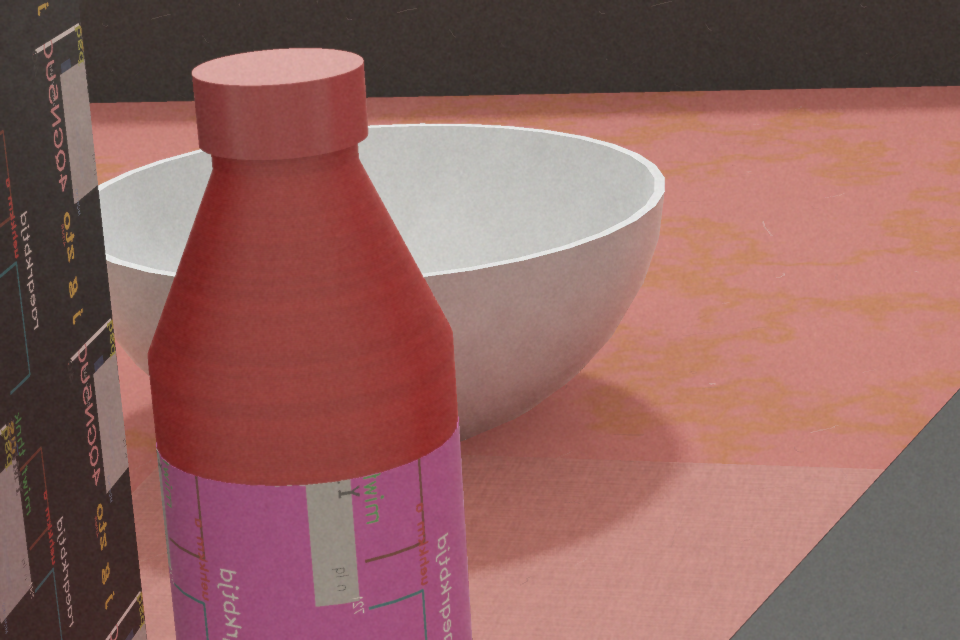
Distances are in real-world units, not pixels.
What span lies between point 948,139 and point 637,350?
0.977 feet

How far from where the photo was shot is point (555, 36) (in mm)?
1139

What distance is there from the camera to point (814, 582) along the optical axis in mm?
569

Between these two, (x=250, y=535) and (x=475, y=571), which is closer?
(x=250, y=535)

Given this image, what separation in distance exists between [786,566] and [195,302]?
242 mm

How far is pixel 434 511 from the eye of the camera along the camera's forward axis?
0.425 m

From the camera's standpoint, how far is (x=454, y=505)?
43.2cm

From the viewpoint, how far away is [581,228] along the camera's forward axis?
76.3cm

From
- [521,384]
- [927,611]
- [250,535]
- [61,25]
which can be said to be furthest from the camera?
[521,384]

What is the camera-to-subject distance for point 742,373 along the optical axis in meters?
0.754

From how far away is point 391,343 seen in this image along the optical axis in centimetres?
41.2

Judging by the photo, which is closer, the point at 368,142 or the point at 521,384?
the point at 521,384

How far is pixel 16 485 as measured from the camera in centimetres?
48.9

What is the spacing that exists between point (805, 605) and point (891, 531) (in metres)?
0.049

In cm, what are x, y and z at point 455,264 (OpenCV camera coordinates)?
(-0.8, -1.8, 78.8)

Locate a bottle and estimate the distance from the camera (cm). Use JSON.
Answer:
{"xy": [304, 380], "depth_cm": 40.5}

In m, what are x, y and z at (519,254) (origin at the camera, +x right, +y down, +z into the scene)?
(0.013, -0.021, 0.779)
